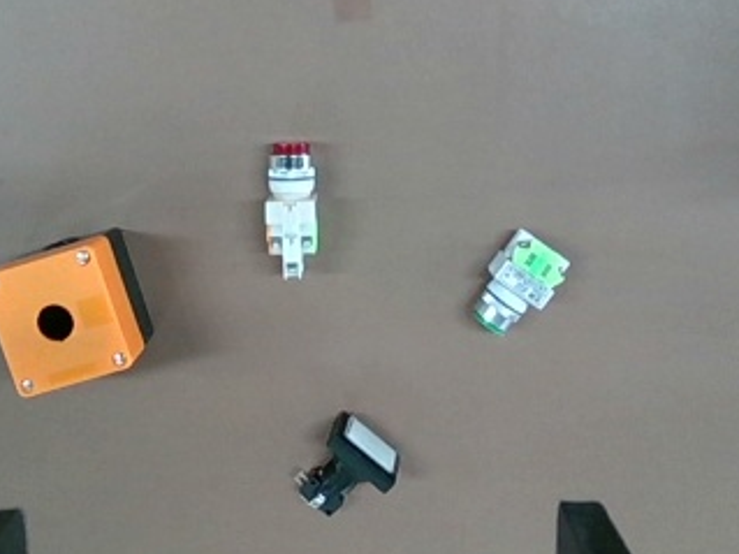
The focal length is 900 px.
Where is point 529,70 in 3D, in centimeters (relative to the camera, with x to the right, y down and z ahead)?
(10.1, -13.1, 56.0)

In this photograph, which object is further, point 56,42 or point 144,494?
point 144,494

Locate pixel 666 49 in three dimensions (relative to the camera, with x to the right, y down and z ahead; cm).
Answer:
(18.8, -14.4, 55.8)

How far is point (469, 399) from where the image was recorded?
2.003ft

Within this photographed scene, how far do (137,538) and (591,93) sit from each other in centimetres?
42.5

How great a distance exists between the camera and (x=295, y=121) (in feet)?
1.851

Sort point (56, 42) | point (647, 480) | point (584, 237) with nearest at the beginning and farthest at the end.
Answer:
point (56, 42) < point (584, 237) < point (647, 480)

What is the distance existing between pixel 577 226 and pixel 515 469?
0.560ft

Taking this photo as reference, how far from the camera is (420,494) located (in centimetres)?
62.6

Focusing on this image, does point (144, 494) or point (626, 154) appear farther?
point (144, 494)

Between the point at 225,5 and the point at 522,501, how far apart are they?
0.383 m

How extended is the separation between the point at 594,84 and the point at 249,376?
0.294 metres

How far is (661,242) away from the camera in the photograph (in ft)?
1.927

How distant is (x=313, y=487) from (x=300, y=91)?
25.8 centimetres

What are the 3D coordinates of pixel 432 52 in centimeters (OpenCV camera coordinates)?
(3.9, -14.2, 55.6)

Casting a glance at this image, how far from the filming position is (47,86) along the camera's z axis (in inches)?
21.87

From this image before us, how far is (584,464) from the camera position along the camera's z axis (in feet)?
2.044

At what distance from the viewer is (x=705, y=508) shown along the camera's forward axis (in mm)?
632

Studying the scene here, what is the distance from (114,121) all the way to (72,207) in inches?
2.46

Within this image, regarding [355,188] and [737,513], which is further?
[737,513]

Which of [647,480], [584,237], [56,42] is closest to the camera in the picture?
[56,42]

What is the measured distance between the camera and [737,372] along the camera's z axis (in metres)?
0.609

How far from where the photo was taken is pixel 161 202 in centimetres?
57.5
